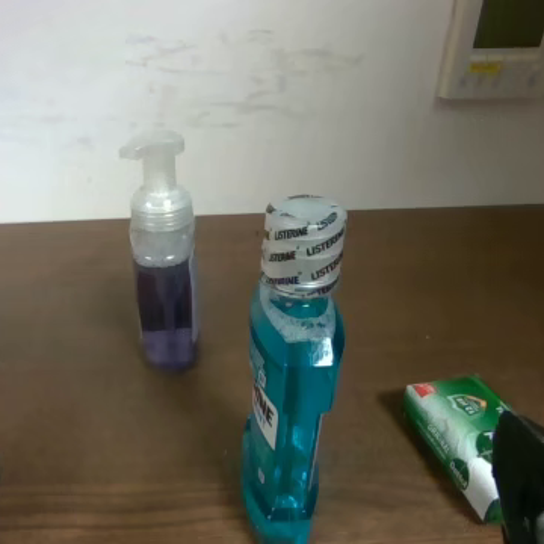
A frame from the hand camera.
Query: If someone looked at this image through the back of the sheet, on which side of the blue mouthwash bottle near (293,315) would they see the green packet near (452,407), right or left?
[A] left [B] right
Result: A
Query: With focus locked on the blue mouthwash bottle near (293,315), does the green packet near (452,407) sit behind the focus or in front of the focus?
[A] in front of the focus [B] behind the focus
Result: B
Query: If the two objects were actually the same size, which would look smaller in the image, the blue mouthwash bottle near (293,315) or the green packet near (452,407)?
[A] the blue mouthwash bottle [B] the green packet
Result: B
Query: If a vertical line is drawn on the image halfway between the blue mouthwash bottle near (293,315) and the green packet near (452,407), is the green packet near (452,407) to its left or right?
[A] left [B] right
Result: B
